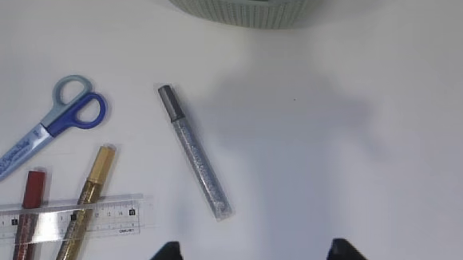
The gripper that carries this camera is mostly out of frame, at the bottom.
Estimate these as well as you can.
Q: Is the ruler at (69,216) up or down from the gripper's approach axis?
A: You'd move down.
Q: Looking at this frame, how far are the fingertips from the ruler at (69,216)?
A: That's about 27.2 cm.
